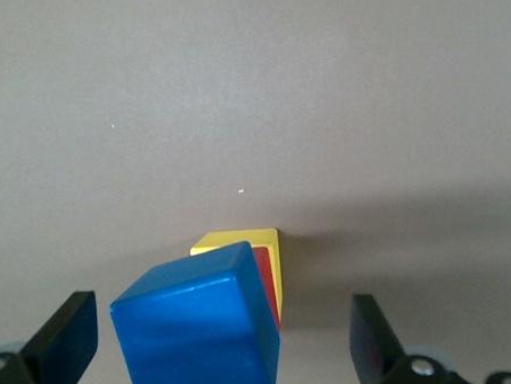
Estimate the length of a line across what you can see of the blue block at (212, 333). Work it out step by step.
Physical span ≈ 6.1 cm
Edges: (125, 360), (272, 315)
Span in pixels = √((272 − 125)² + (360 − 315)²) = 154 px
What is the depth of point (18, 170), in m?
0.316
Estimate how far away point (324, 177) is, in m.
0.294
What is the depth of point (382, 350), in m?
0.114
